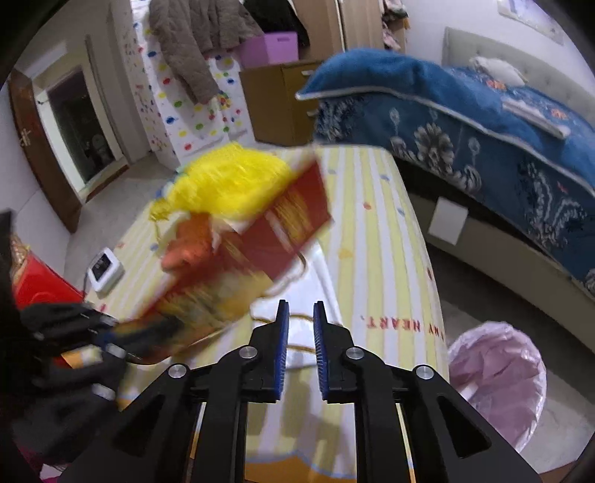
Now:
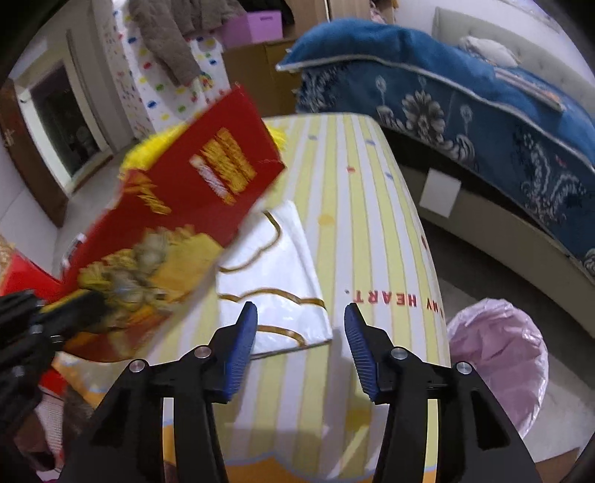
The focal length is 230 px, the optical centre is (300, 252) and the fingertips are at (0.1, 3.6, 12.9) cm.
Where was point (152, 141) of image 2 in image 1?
[199, 176]
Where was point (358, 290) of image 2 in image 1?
[371, 316]
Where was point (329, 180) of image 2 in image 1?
[347, 216]
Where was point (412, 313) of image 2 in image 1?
[416, 337]
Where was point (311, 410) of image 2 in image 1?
[330, 416]
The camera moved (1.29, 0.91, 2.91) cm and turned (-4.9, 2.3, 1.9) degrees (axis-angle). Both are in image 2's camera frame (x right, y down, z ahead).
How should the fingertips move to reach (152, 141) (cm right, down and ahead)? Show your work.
In image 1: (199, 176)
Lens distortion: too large to triangulate
Depth by eye ≈ 16.4 cm
Right of the camera ≈ -13.9 cm
Down from the camera ≈ -10.4 cm
Offset = (right, down, depth) - fingertips = (-13.9, -10.4, 16.4) - (0.1, 3.6, 12.9) = (-14.0, -14.0, 3.5) cm
Between the fingers? no
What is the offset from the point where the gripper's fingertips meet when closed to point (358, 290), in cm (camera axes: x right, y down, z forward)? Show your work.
In image 1: (371, 316)
Lens distortion: small
Without the rotation = (371, 316) rotated by (4.9, -2.3, -1.9) degrees = (361, 293)
Parallax in x = 361 - 358 = 3 px, too small to triangulate
Depth by eye ≈ 15.4 cm
Right of the camera = (x - centre x) · depth / focal length = (358 - 300) · 15.4 / 230 = 3.9 cm
Down from the camera = (y - centre y) · depth / focal length = (290 - 252) · 15.4 / 230 = 2.5 cm
Offset = (right, down, depth) - fingertips = (3.9, 2.5, 15.4) - (0.1, 3.6, 12.9) = (3.8, -1.1, 2.5) cm
Between the fingers? no
